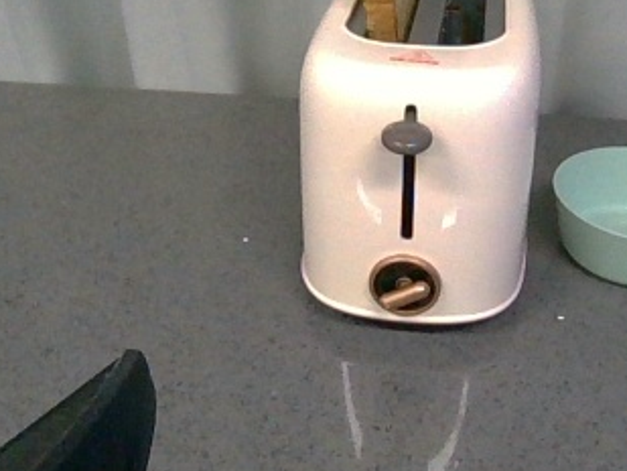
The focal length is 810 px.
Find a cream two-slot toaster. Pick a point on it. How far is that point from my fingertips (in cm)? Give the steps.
Where the fingertips would meet: at (468, 385), depth: about 10.2 cm
Cream two-slot toaster: at (419, 130), depth: about 38.1 cm
Ahead = object depth - fingertip depth = 38.1 - 10.2 = 27.9 cm
Right of the fingertips: about 0.1 cm
Down from the fingertips: about -6.1 cm
Straight-line distance = sqrt(ahead^2 + right^2 + down^2) = sqrt(27.9^2 + 0.1^2 + (-6.1)^2) = 28.6 cm
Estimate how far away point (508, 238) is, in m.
0.442
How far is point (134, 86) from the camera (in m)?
0.788
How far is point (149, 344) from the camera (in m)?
0.465
